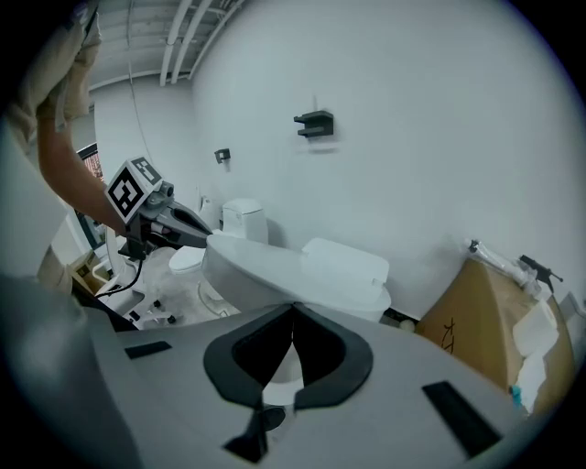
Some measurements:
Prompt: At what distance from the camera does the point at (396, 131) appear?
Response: 383 mm

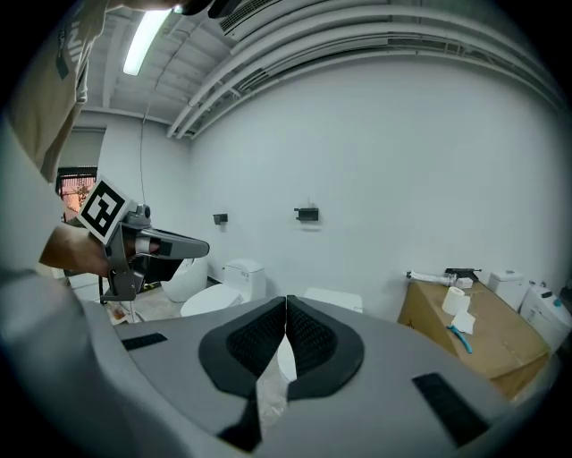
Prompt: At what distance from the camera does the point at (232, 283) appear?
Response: 1140 mm

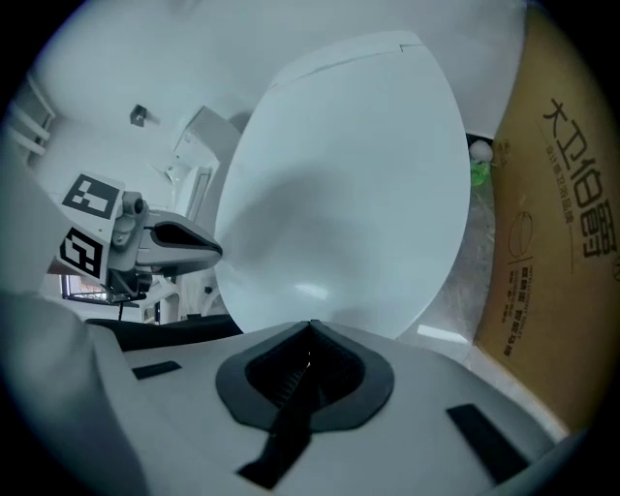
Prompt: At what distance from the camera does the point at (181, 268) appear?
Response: 134 mm

